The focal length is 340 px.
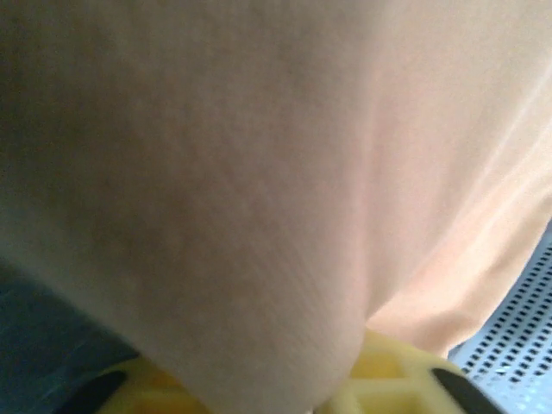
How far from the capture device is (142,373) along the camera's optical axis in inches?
2.64

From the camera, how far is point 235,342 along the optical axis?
0.064 metres

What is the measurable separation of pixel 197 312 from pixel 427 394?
0.142ft

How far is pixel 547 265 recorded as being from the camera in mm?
416

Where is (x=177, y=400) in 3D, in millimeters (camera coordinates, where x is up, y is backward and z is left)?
(-35, -61, 17)

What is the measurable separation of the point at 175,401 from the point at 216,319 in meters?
0.016

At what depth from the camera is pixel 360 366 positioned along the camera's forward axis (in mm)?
72

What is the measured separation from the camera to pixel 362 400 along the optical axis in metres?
0.062

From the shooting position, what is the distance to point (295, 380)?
6.7cm

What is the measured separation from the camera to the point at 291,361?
2.62 inches

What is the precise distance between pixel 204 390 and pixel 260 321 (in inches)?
0.74

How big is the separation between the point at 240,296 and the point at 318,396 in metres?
0.027

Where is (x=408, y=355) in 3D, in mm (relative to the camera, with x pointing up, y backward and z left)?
(-30, -69, -28)

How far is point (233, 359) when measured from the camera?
2.57 inches

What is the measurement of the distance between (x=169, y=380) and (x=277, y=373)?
21 millimetres

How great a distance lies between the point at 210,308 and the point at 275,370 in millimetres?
18

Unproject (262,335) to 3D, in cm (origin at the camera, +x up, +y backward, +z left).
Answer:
(-2.5, -6.5, 0.2)

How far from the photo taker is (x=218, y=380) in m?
0.066
